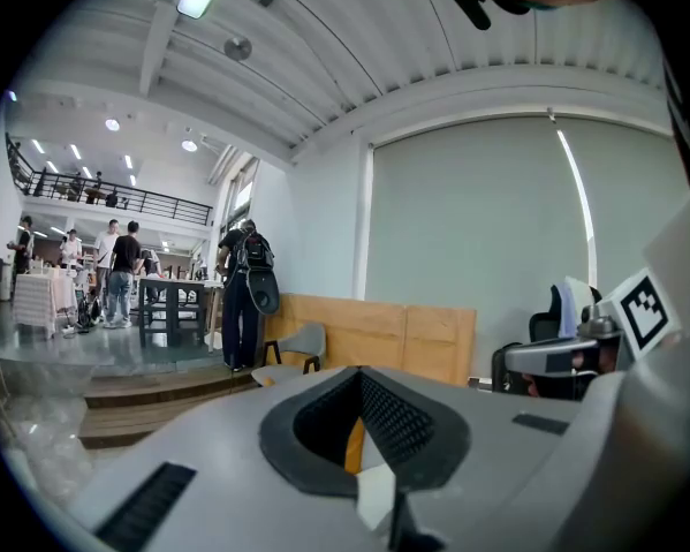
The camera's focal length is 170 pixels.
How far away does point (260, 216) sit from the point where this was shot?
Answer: around 2493 millimeters
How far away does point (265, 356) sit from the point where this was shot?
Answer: around 1279 millimeters
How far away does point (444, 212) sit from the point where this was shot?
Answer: around 1129 millimeters
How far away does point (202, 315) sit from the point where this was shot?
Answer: around 1791 millimeters
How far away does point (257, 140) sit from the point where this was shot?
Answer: around 1634 millimeters
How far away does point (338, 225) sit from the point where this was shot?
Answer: around 1498 millimeters
